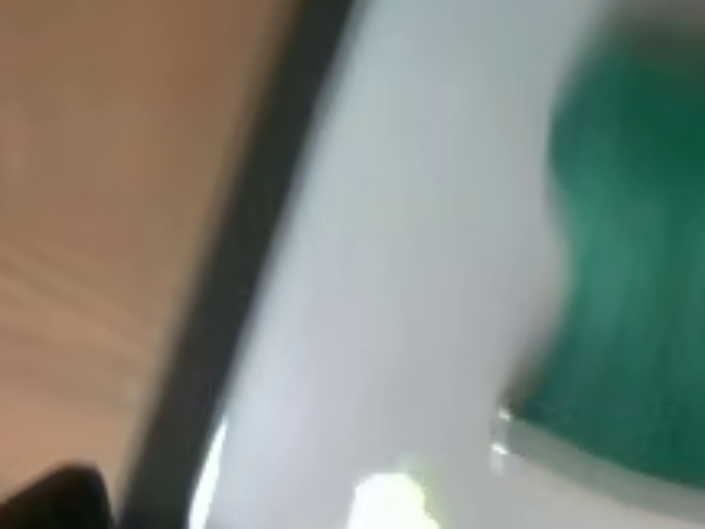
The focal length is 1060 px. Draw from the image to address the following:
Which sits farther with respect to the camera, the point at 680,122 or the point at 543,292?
the point at 543,292

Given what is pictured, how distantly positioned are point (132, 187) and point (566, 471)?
0.16m

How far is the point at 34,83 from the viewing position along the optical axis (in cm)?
34.6

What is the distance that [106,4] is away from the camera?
34.0 cm

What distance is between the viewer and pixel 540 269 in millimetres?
307

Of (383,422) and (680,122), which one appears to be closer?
(680,122)

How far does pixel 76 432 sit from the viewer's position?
34.8cm

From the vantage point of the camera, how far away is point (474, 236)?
0.31 meters

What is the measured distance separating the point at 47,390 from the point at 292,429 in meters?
0.08

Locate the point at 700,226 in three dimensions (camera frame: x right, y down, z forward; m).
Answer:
(0.092, -0.010, 0.272)

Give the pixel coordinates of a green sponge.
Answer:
[670, 262]

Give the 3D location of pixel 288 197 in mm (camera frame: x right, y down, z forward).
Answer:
(-17, -20, 322)

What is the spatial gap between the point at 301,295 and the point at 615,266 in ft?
0.31

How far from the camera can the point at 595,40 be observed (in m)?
0.30

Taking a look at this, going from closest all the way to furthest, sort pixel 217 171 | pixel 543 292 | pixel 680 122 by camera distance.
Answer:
pixel 680 122, pixel 543 292, pixel 217 171

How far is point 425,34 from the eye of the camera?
31.2 centimetres

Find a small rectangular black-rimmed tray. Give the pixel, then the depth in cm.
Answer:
[298, 217], 32.3 cm

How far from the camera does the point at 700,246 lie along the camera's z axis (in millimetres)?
273

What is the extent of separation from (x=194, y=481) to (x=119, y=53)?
13.1 cm
